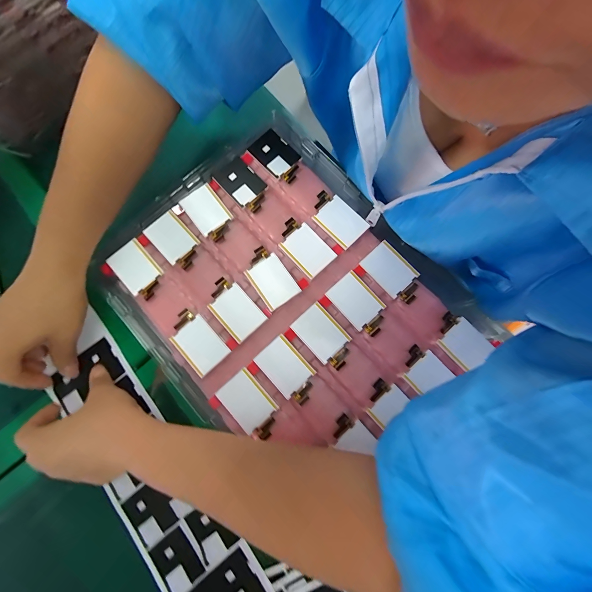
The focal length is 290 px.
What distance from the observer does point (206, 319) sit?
275mm

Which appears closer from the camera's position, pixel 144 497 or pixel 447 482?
pixel 447 482

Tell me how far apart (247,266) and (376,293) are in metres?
0.127

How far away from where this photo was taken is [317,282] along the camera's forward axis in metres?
0.283

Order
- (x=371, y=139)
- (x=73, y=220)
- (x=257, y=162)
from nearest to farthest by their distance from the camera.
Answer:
(x=371, y=139) → (x=73, y=220) → (x=257, y=162)

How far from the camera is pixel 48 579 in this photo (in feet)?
0.864

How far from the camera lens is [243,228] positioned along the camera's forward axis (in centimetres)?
29.3

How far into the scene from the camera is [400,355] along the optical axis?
267 millimetres

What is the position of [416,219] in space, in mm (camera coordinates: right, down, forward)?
(102, -64, 248)

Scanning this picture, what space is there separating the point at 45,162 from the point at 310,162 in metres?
0.317

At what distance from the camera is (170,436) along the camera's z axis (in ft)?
0.737

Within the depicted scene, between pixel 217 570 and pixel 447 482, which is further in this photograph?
pixel 217 570

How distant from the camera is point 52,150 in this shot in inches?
14.18

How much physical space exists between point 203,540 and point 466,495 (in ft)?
0.829

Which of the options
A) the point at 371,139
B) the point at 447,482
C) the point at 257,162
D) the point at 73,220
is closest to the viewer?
the point at 447,482

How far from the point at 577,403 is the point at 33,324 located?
1.163 ft

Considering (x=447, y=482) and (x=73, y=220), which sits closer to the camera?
(x=447, y=482)

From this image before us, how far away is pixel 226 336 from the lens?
27.5cm

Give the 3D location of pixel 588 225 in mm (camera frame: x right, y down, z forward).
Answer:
(114, -27, 115)

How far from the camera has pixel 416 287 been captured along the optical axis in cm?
27.6

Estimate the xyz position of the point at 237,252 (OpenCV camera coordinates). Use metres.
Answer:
(-0.057, -0.043, 0.289)

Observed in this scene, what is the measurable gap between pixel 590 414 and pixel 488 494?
1.99 inches

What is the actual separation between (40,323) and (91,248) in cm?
7.5
